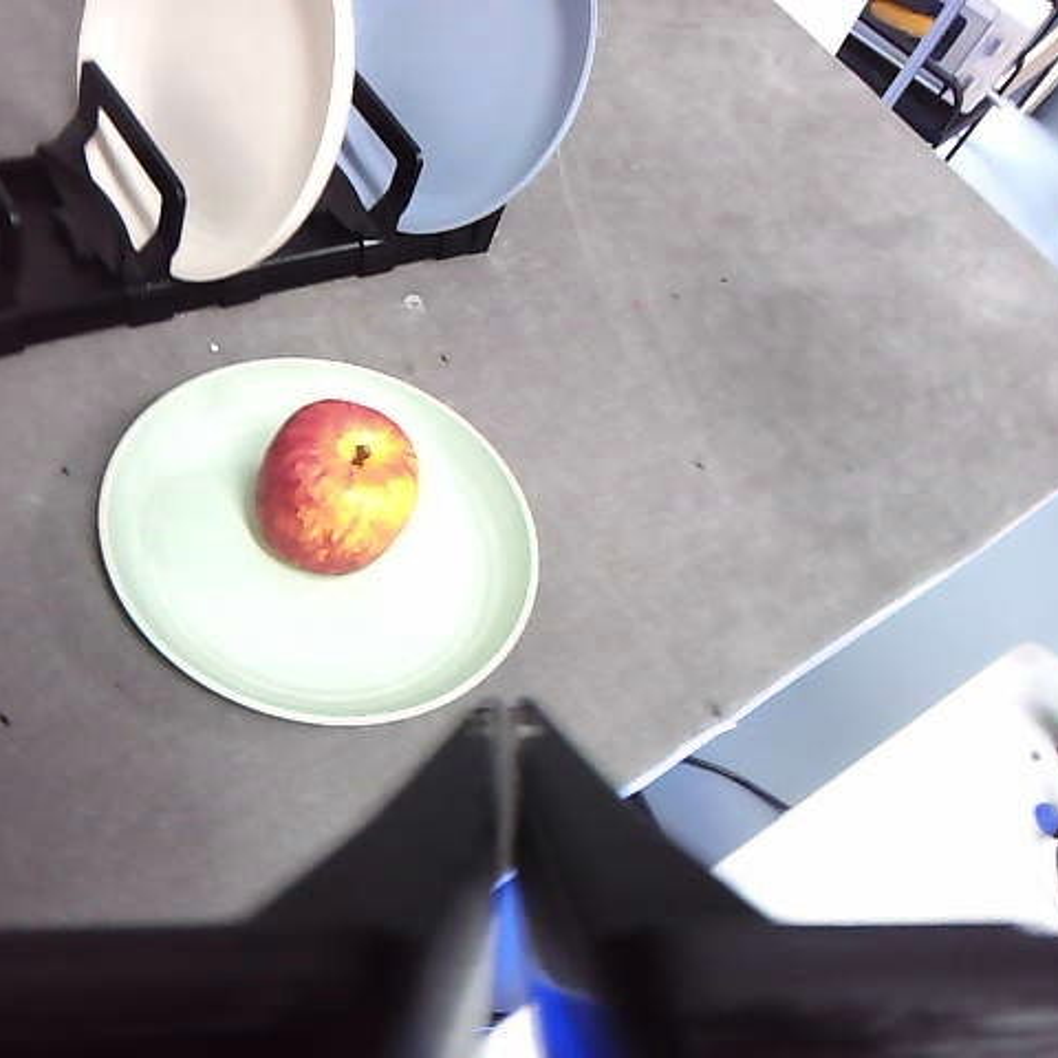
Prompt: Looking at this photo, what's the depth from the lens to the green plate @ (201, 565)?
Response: 45.3 cm

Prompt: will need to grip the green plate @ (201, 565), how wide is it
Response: 20.1 cm

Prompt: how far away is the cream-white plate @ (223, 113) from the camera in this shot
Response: 51.4 cm

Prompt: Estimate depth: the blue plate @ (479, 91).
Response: 58.5 cm

